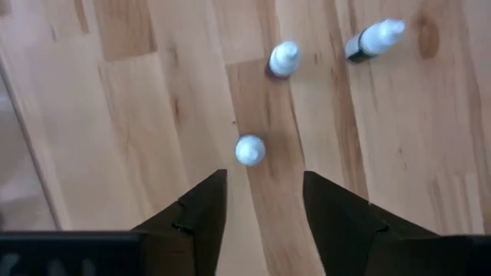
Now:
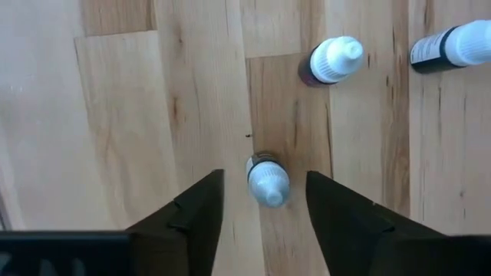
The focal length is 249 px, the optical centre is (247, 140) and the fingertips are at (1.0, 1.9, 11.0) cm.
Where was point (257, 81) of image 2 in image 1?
[235, 81]
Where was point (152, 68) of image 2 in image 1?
[156, 80]
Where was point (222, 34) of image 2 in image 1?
[206, 48]
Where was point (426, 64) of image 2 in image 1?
[355, 57]
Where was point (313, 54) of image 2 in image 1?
[270, 57]
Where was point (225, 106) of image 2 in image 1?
[213, 102]
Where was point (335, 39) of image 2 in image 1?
[281, 44]
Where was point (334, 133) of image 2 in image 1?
[297, 114]
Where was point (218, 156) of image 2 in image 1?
[212, 139]
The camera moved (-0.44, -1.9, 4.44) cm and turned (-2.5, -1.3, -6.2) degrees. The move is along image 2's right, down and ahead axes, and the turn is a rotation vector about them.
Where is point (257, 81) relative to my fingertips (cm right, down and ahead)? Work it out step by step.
In image 1: (235, 81)
Lens distortion: small
Without the rotation = (235, 81) rotated by (2.5, 1.3, 6.2) degrees = (248, 69)
Parallax in y = 69 − 81 = -12 px
Pixels from centre = 69 − 140 = -71 px
Depth = (focal length × move down − pixels from centre × move ahead) ÷ parallax = (249 × (-1.9) − (-71) × 4.44) ÷ (-12) = (-473.1 − (-315.24)) ÷ (-12) = -157.86 ÷ (-12) = 13.2 cm
Right of the camera = (x − centre x) × depth ÷ focal length = (257 − 247) × 13.2 ÷ 249 = 0.5 cm
Down from the camera = (y − centre y) × depth ÷ focal length = (81 − 140) × 13.2 ÷ 249 = -3.1 cm
Offset = (right, down, depth) − fingertips = (0.5, -3.1, 13.2) − (1.0, 1.9, 11.0) = (-0.5, -5.0, 2.2) cm
Between the fingers? no
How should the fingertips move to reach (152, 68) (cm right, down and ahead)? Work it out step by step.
In image 1: (156, 80)
Lens distortion: small
Without the rotation = (156, 80) rotated by (2.5, 1.3, 6.2) degrees = (169, 60)
Parallax in x = 169 − 152 = 17 px
Pixels from centre = 169 − 247 = -78 px
Depth = (focal length × move right − pixels from centre × move ahead) ÷ parallax = (249 × (-0.44) − (-78) × 4.44) ÷ 17 = (-109.56 − (-346.32)) ÷ 17 = 236.76 ÷ 17 = 13.9 cm
Right of the camera = (x − centre x) × depth ÷ focal length = (152 − 247) × 13.9 ÷ 249 = -5.3 cm
Down from the camera = (y − centre y) × depth ÷ focal length = (68 − 140) × 13.9 ÷ 249 = -4.0 cm
Offset = (right, down, depth) − fingertips = (-5.3, -4.0, 13.9) − (1.0, 1.9, 11.0) = (-6.3, -5.9, 2.9) cm
Between the fingers? no
